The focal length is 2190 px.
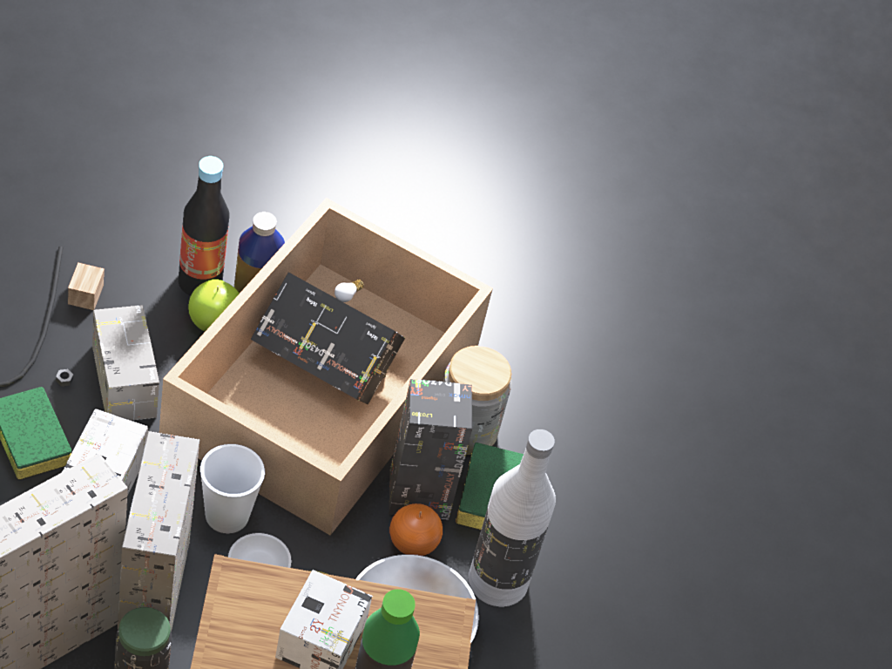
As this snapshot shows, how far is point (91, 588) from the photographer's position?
8.214 feet

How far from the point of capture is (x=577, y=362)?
297.0cm

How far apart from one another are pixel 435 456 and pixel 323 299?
0.947 ft

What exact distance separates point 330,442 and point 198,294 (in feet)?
0.872

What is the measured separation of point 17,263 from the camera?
2935 mm

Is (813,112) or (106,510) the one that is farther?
(813,112)

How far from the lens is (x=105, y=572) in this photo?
8.205 ft

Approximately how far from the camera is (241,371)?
2.873 meters

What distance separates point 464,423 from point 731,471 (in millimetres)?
448

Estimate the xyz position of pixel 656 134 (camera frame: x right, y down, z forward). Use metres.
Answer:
(0.314, -0.299, 3.267)

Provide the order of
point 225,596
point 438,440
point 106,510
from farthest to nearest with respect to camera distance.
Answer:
point 438,440, point 106,510, point 225,596

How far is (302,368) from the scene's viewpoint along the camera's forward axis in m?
2.819

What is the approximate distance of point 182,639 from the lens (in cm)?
261.3

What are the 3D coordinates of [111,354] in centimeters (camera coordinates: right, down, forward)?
(-42.3, 2.5, 276.9)

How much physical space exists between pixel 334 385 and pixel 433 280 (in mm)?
210

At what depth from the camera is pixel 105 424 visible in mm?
2709

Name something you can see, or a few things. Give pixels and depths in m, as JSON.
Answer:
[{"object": "bottle", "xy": [515, 527], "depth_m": 2.574}]

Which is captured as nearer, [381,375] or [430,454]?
[430,454]
